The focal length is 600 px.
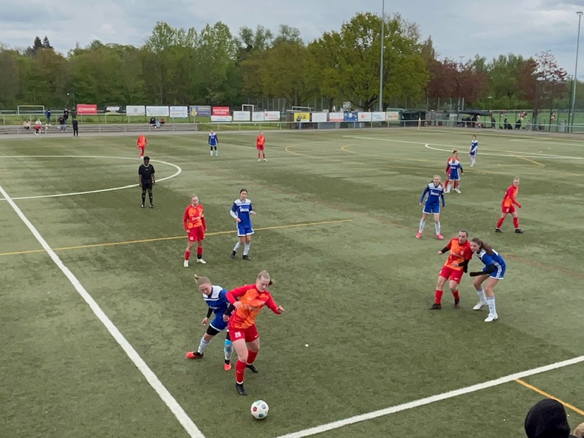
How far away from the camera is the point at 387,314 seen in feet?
40.5

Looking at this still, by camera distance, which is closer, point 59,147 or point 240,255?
point 240,255

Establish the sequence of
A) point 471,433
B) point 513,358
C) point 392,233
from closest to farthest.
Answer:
point 471,433
point 513,358
point 392,233

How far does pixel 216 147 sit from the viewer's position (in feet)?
155

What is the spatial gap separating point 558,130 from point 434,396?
77.2m

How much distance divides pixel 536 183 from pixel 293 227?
1638 cm

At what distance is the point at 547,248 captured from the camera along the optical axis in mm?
17626

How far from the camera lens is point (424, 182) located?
3060cm

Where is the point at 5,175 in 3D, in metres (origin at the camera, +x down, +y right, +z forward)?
(-2.21, -14.76, 31.06)

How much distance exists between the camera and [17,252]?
55.1ft

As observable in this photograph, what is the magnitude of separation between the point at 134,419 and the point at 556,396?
6180mm

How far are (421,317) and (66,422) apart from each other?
7.01 meters

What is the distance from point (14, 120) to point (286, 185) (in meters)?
53.8

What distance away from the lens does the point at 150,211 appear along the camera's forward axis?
22425mm

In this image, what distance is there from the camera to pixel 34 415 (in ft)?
27.3

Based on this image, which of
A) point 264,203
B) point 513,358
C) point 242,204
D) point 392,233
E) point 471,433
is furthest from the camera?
point 264,203

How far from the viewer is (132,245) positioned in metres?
17.5

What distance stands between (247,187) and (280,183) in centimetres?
219

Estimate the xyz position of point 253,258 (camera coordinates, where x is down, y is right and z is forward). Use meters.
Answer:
(1.07, -1.04, 16.36)

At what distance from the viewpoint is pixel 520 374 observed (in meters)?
9.76

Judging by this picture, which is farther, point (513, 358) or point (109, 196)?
point (109, 196)

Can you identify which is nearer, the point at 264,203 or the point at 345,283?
the point at 345,283

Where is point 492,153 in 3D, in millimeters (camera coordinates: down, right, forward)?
(-5037, 15422, 46534)
